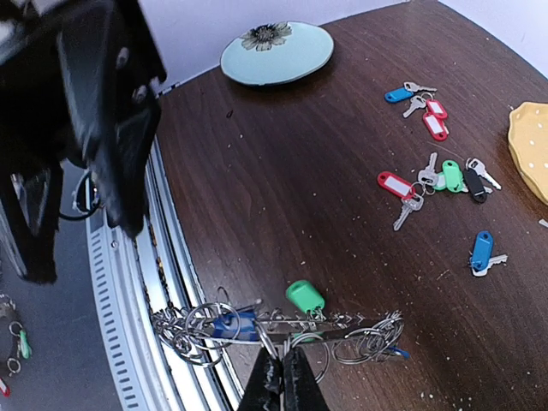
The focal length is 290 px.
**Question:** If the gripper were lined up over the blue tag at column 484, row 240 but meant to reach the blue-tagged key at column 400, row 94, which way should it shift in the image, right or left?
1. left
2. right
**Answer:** 1. left

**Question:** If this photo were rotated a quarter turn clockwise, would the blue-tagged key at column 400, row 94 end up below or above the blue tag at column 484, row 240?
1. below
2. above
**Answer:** 2. above

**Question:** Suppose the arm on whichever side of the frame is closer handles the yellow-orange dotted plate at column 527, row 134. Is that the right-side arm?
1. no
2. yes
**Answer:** 2. yes

